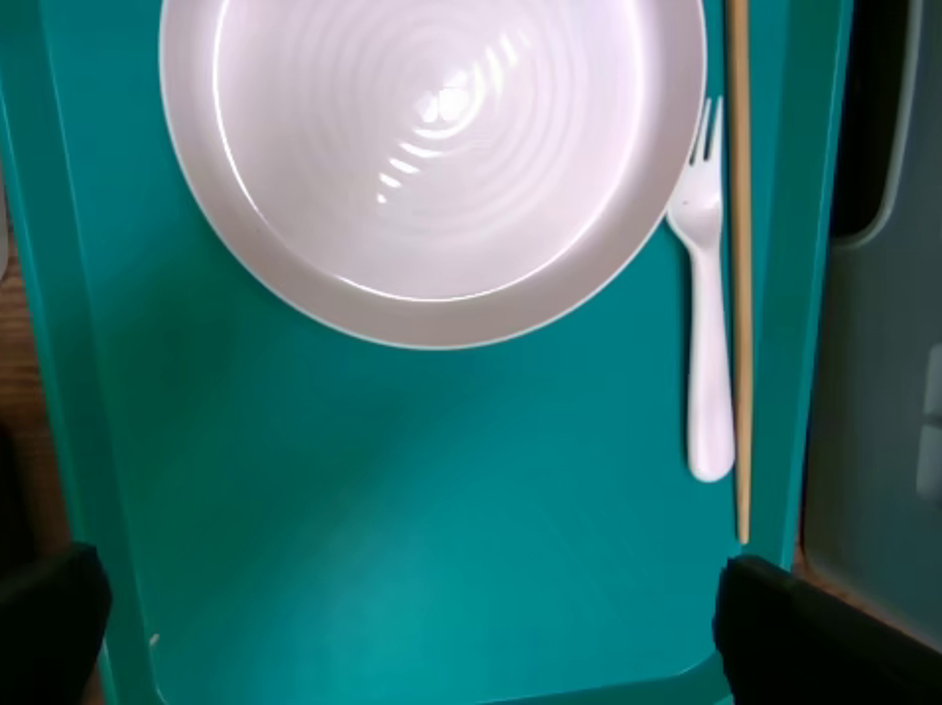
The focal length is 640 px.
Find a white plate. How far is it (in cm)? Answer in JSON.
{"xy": [432, 140], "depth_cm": 23.6}
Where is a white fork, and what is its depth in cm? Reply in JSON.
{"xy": [694, 211], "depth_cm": 25.2}
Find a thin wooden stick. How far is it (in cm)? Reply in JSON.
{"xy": [747, 446], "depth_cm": 28.3}
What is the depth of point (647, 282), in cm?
26.2
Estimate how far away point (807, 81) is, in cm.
24.4
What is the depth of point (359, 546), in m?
0.277
